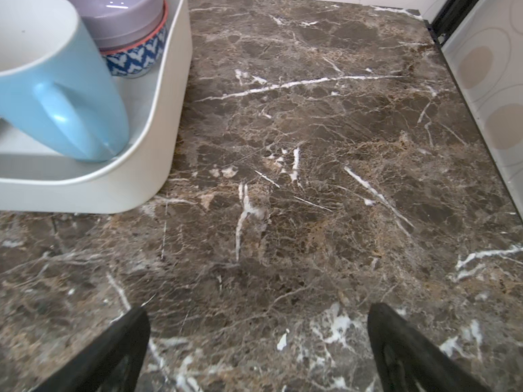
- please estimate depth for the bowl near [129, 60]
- 22.3 centimetres
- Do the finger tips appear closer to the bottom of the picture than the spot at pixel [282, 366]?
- no
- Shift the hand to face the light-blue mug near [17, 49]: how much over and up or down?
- left: 17.8 centimetres, up: 9.8 centimetres
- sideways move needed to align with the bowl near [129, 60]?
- left: 12.5 centimetres
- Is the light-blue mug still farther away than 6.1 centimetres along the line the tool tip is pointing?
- yes
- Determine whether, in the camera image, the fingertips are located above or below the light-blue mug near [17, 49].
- below
